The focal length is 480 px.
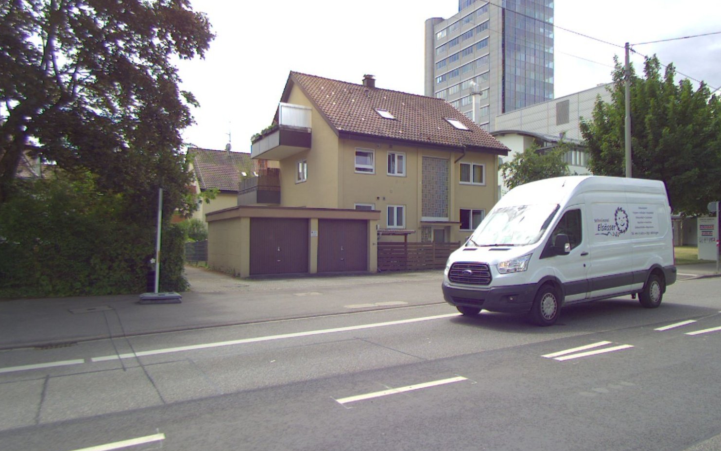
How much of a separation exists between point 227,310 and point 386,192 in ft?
53.4

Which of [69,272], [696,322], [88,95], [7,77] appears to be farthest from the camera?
[88,95]

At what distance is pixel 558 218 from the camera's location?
10.1m

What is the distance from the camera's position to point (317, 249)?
1984 centimetres

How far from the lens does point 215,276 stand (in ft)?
58.8

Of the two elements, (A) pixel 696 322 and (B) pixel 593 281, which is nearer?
(A) pixel 696 322

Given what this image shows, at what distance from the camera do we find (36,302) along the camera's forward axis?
10.4m

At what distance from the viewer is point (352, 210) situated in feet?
66.3

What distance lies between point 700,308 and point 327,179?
17794 mm

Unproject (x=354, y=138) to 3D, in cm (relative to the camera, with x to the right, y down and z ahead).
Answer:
(-29, -426, 2449)

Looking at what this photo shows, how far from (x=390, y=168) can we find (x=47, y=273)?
17903 millimetres

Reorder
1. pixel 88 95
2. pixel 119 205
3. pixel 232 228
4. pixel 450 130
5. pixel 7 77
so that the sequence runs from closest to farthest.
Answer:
pixel 7 77, pixel 119 205, pixel 88 95, pixel 232 228, pixel 450 130

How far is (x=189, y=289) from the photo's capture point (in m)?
13.2

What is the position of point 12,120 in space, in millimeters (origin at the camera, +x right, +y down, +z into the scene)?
(-7116, -2065, 9838)

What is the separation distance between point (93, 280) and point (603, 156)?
81.9ft

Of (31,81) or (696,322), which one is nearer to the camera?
(696,322)

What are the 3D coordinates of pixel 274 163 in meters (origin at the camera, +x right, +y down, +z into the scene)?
(-5.73, -3.97, 31.78)

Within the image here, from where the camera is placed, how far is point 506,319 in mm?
8568

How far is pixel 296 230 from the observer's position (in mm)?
19331

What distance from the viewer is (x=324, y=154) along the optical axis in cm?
2477

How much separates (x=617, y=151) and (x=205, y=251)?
22.0 m

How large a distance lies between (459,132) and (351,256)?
12154 mm

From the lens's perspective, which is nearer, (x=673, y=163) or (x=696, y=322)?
(x=696, y=322)
